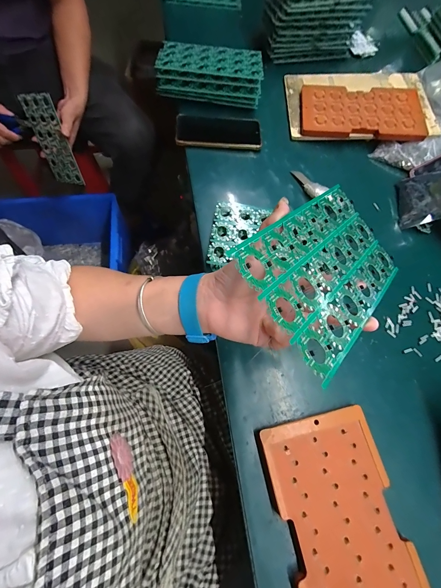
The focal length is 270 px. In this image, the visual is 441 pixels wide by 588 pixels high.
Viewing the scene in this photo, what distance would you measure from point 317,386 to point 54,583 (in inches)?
12.72

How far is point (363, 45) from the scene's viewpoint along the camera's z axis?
0.727 meters

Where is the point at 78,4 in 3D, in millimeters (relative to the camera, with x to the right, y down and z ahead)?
(-360, -736, 682)

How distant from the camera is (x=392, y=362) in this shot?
0.400 m

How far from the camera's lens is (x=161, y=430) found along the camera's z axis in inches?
14.61

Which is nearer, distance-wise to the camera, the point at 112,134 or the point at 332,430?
the point at 332,430

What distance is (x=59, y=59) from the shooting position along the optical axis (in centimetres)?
76.2

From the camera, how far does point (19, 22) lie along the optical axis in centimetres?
69.0

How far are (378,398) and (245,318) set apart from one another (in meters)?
0.259

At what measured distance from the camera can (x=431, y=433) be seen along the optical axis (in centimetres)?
35.9

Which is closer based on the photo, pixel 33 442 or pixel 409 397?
pixel 33 442

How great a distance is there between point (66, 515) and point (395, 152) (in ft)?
2.402

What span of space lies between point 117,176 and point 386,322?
0.900 m

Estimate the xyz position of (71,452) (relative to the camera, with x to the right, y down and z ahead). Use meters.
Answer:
(-0.116, 0.124, 0.209)

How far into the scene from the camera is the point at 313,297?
0.223m

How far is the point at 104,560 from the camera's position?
0.641 ft

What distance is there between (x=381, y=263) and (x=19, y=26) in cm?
103.7

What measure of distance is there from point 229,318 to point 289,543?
27.3 centimetres

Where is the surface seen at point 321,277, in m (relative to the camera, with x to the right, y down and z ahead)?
(0.089, -0.015, 0.237)

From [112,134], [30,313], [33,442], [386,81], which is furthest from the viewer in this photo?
[112,134]

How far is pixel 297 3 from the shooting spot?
0.570 meters

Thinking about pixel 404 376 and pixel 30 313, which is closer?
pixel 30 313

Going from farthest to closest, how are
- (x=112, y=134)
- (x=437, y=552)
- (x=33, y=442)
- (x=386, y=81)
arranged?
(x=112, y=134)
(x=386, y=81)
(x=437, y=552)
(x=33, y=442)
